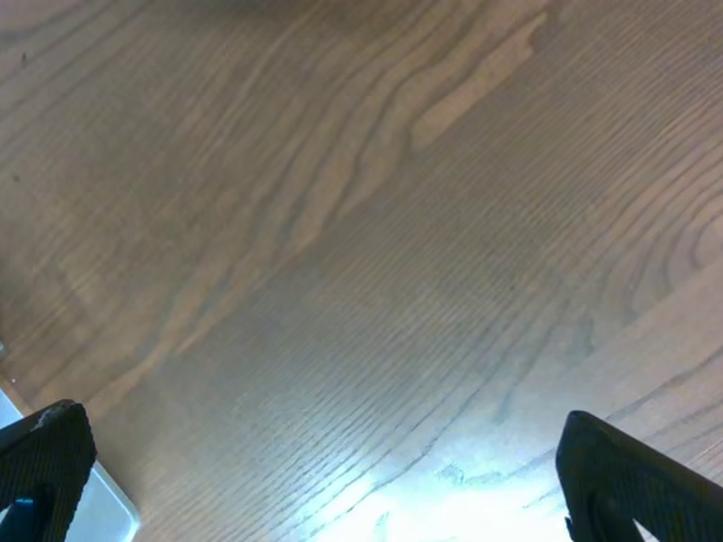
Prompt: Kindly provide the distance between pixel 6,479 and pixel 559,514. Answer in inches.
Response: approximately 14.2 inches

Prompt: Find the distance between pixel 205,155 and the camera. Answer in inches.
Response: approximately 13.0 inches

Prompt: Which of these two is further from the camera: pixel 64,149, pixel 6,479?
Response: pixel 64,149

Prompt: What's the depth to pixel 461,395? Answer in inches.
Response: approximately 13.4 inches

